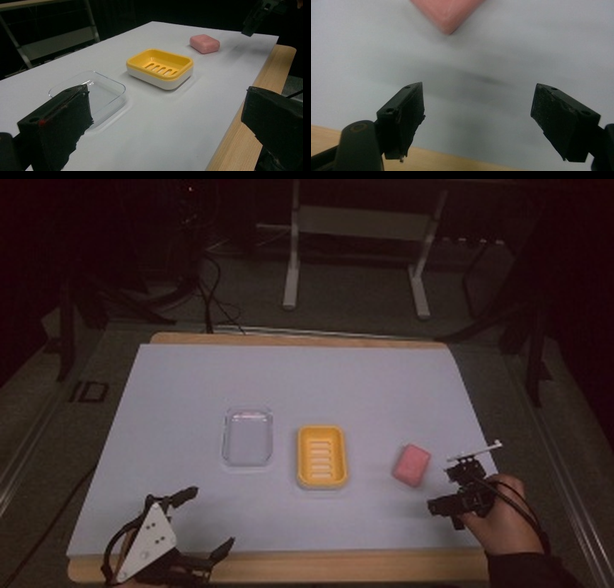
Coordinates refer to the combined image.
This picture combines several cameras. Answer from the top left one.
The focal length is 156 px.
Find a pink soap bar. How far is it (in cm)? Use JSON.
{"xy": [204, 43], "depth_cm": 40.5}
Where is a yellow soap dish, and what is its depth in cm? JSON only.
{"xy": [159, 67], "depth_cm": 35.9}
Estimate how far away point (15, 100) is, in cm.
32.3
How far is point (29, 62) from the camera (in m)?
1.49
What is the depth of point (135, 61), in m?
0.36
